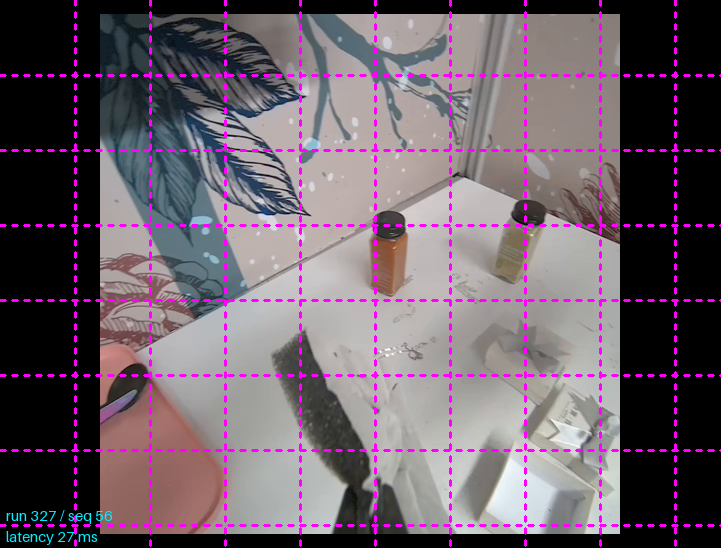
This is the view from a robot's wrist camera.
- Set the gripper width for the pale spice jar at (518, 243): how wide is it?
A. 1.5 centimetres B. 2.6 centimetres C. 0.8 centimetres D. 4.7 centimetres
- D
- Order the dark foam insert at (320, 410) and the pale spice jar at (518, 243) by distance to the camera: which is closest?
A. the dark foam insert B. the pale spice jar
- A
